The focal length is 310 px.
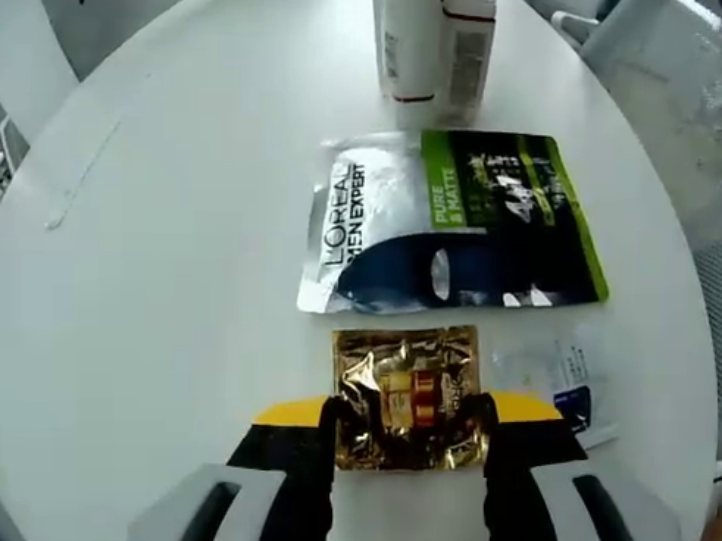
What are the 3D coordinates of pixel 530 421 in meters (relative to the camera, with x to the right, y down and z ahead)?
(0.049, 0.046, 0.075)

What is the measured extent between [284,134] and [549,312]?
0.20 metres

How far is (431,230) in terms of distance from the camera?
0.496 feet

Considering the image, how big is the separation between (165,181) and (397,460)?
240 millimetres

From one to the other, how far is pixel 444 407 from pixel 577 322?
3.13 inches

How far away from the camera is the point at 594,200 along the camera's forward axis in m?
0.15

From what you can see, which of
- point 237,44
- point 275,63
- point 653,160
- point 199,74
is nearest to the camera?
point 653,160

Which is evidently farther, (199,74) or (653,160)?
(199,74)

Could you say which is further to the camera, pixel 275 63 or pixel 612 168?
pixel 275 63

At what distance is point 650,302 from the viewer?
12.0 cm

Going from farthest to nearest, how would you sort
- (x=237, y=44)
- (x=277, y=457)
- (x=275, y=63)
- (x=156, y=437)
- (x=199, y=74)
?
(x=237, y=44)
(x=199, y=74)
(x=275, y=63)
(x=156, y=437)
(x=277, y=457)

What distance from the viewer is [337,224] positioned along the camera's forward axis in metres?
0.16

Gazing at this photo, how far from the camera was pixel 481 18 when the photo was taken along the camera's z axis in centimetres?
11.1

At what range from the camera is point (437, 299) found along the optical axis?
138 millimetres

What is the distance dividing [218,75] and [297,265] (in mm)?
272

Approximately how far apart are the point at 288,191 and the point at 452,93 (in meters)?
0.11

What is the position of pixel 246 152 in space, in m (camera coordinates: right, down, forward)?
(-0.084, -0.082, 0.201)

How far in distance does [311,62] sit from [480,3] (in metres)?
0.19

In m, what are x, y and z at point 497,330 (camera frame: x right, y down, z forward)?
(0.061, 0.028, 0.130)

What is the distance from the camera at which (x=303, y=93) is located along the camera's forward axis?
225 mm

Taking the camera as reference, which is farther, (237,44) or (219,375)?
(237,44)

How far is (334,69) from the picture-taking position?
23.7cm

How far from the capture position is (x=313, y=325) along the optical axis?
0.467ft
